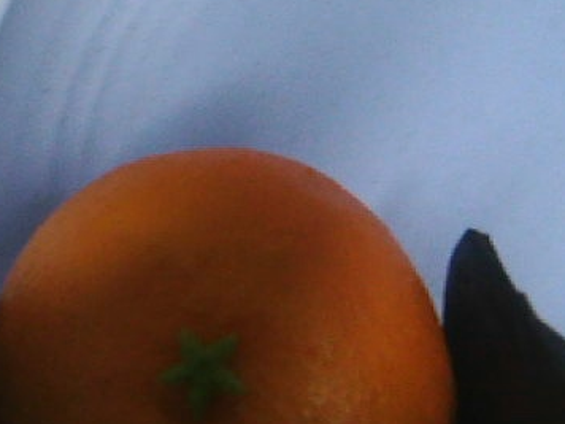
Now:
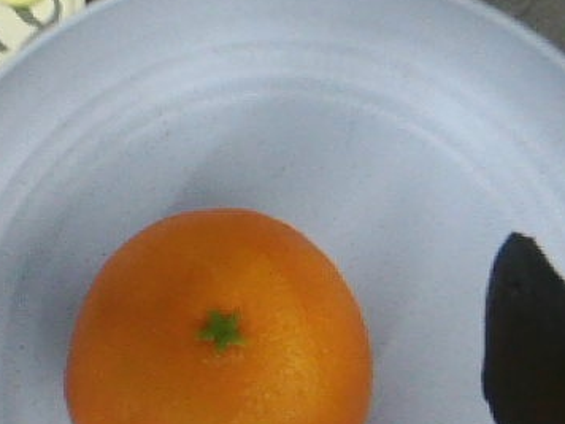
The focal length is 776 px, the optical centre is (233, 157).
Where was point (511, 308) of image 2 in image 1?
on the gripper
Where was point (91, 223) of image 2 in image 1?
[216, 39]
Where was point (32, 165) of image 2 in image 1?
out of view
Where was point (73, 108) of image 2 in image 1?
out of view
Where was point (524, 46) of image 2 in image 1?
out of view
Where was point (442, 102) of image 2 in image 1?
out of view
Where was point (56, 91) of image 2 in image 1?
out of view
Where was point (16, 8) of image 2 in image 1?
out of view
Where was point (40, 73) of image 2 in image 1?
out of view
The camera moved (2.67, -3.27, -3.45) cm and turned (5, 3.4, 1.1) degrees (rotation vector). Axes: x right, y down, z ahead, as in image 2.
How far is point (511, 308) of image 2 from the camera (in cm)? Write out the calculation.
Same point in image 1: it moves with the camera, so can't triangulate
Estimated depth ≈ 9.9 cm
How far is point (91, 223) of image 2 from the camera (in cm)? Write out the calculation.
Same point in image 1: (216, 39)
Lens distortion: small
Corrected for the turn = (216, 39) rotated by (-5, -3.4, -1.1) degrees = (169, 108)
Parallax in y = 108 - 223 = -115 px
Pixels from centre = 108 - 157 = -49 px
Depth = (focal length * move down - pixels from centre * move ahead) / parallax = (776 * (-3.27) - (-49) * (-3.45)) / (-115) = (-2537.52 - 169.05) / (-115) = -2706.57 / (-115) = 23.5 cm
